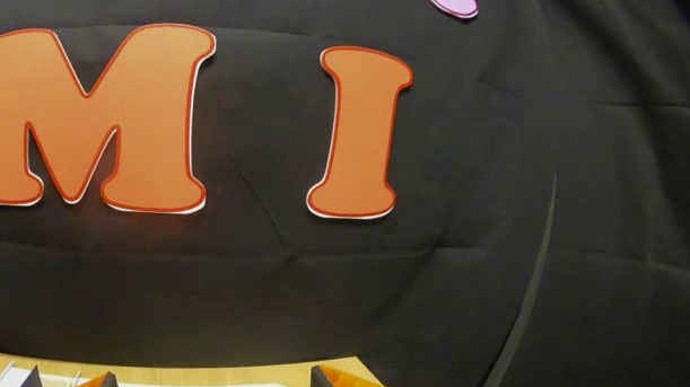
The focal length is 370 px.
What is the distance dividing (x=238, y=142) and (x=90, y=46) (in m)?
0.09

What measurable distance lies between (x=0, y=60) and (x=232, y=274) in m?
0.18

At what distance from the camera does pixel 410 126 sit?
0.653 feet

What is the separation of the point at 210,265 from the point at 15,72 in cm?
15.0

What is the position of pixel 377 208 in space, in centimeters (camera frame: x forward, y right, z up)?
(20.1, 1.8, -0.8)

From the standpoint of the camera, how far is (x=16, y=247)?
13.1cm

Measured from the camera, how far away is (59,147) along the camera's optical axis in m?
0.13

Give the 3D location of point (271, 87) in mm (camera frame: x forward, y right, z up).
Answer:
(166, -30, 56)

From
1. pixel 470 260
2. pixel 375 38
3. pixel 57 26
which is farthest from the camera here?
pixel 470 260

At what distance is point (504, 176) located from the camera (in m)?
0.24

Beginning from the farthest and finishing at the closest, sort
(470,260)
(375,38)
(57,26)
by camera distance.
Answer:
(470,260) > (375,38) > (57,26)

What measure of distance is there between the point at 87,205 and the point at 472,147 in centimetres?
21.7

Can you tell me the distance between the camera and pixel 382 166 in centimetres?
19.6

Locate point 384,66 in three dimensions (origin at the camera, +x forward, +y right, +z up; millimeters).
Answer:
(187, 26, 74)

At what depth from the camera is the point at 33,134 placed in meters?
0.12

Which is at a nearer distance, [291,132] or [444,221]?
[291,132]

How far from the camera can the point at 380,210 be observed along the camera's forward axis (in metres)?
0.20

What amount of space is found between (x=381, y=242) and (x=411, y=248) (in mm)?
24

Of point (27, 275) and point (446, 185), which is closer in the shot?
point (27, 275)

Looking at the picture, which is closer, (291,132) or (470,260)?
(291,132)

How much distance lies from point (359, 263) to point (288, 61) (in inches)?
4.91

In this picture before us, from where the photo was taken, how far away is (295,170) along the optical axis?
0.18 m

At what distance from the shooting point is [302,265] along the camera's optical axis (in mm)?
192
